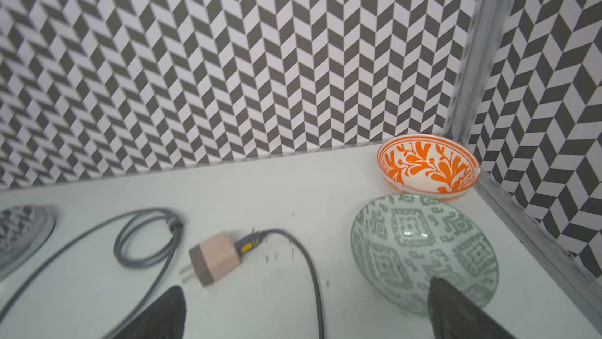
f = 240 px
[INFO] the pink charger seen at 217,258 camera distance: 26.8 cm
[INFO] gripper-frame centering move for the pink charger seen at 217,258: left 7.8 cm, then down 12.9 cm
